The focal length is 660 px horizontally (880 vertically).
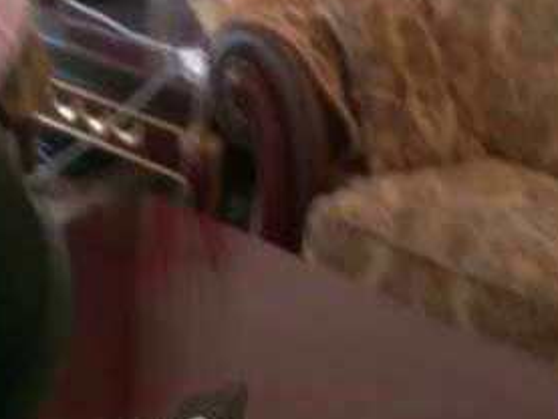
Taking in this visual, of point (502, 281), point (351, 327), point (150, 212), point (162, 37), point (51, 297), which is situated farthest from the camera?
point (162, 37)

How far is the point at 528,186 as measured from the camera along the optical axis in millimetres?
1515

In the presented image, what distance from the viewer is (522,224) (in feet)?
4.220

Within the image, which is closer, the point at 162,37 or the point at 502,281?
the point at 502,281

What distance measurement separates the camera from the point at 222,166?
161.7 cm

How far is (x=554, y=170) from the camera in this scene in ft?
5.319

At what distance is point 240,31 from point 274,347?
82.7cm

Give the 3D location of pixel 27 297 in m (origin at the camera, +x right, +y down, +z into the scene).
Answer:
(-0.123, 0.032, 0.343)

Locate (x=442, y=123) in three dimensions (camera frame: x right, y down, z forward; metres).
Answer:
(0.400, -0.158, 1.563)

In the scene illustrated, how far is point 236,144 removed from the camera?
1553 millimetres

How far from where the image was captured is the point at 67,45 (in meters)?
1.902

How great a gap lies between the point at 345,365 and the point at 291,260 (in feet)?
0.778

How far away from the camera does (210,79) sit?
155.1cm

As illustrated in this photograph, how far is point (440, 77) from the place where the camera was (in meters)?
1.616

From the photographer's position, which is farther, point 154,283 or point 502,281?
point 502,281

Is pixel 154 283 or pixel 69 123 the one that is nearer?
pixel 154 283

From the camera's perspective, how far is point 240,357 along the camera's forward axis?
0.742m

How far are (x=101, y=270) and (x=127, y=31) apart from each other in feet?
4.252

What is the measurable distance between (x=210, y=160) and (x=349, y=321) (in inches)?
32.57

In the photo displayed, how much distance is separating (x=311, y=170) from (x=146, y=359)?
0.765 metres

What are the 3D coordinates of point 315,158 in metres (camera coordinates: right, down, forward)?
(0.082, -0.085, 1.427)

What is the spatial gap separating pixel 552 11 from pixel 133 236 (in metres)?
1.207

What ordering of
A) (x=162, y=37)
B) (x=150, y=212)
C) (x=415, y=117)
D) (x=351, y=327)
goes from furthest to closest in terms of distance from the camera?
(x=162, y=37) → (x=415, y=117) → (x=150, y=212) → (x=351, y=327)
